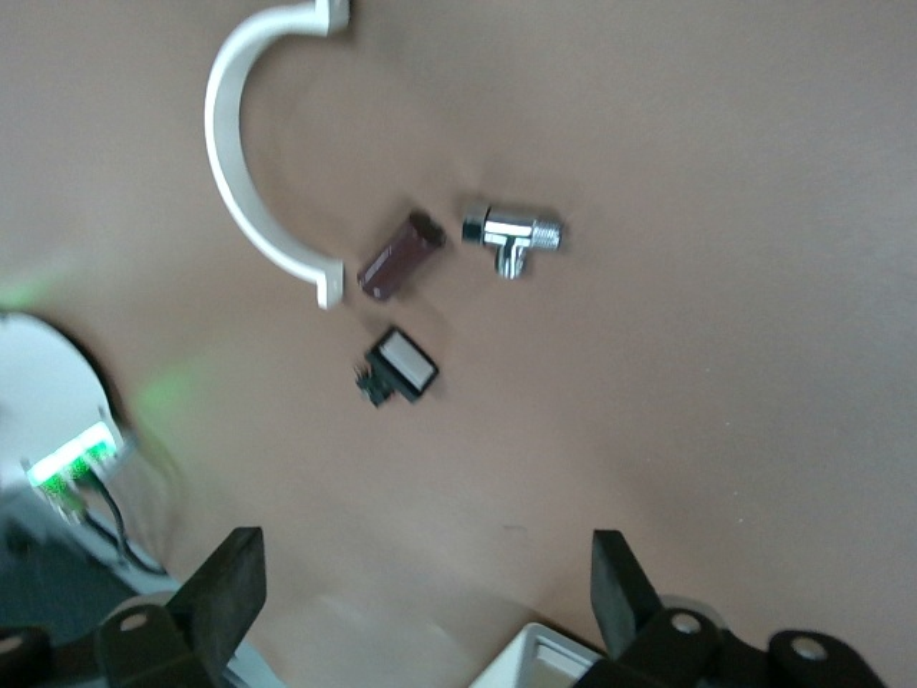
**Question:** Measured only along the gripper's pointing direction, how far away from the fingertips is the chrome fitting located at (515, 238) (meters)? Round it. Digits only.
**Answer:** 0.17

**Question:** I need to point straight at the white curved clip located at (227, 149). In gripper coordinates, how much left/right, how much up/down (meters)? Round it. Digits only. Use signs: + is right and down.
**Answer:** (-0.15, -0.18)

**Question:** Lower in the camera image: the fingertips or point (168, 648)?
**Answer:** point (168, 648)

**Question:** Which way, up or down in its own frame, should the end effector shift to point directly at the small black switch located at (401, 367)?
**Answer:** up

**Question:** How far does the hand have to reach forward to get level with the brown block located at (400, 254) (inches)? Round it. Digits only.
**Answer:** 8

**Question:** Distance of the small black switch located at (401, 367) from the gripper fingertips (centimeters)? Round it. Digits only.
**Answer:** 24

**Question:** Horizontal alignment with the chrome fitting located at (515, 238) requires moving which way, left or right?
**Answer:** right

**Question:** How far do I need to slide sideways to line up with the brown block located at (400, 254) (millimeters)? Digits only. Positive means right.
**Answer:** -29

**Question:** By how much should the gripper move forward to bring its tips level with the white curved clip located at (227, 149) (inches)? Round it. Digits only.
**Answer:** 9

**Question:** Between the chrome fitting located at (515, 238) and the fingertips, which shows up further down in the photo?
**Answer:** the fingertips

